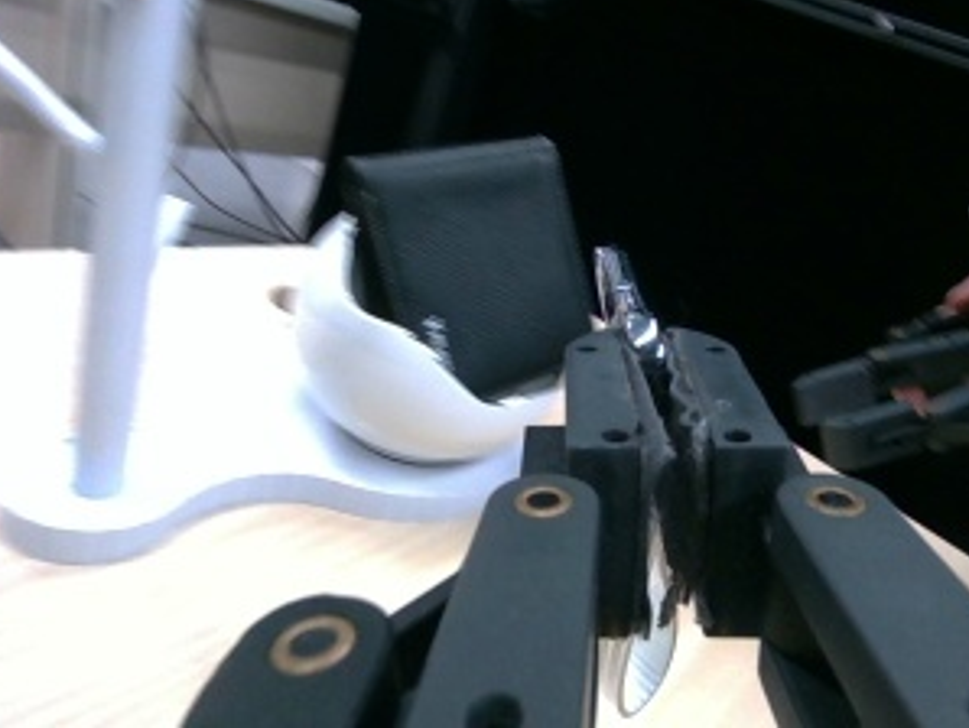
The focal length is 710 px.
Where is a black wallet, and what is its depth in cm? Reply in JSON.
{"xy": [466, 271], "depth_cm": 31.9}
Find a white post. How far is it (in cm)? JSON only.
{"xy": [151, 21], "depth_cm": 19.0}
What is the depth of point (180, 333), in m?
0.383
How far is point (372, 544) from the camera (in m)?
0.297
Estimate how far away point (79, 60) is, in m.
1.383
